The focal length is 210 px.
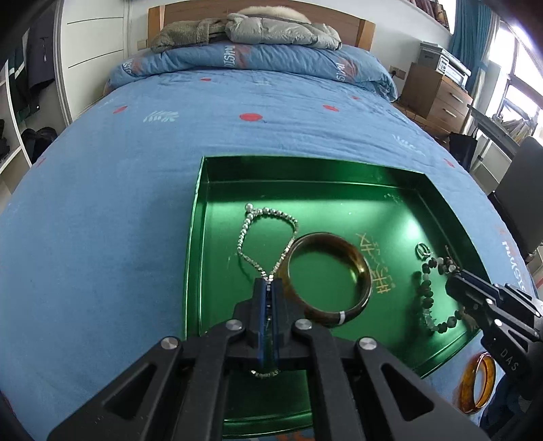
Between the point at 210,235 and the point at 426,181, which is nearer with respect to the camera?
the point at 210,235

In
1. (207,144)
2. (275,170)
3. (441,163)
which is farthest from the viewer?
(441,163)

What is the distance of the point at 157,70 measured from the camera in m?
0.66

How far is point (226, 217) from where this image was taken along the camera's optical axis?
7.24 inches

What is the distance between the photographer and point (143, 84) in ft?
1.90

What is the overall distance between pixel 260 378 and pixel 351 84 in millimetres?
1204

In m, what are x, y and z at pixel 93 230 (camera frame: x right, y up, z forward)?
(-0.180, -0.001, 0.158)

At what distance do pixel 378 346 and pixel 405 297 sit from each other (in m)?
0.12

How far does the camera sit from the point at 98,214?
17.1cm

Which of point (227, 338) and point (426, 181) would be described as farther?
point (426, 181)

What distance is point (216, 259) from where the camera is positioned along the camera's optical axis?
0.512 ft

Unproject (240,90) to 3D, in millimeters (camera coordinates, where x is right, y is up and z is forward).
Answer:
(-76, 370, 468)

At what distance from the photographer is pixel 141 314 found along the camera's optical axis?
120 mm

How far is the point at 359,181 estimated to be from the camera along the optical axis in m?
0.23

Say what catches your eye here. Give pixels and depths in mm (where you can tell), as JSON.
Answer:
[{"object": "silver ring", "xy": [423, 252]}, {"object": "bead bracelet", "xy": [427, 299]}, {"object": "amber bangle", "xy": [479, 383]}, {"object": "silver bead chain", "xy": [267, 217]}, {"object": "green tray", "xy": [305, 173], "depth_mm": 218}, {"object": "brown bangle", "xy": [327, 277]}]

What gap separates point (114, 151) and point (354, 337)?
1.268 ft

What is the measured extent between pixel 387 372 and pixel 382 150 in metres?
0.40

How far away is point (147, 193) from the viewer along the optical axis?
19.5 cm
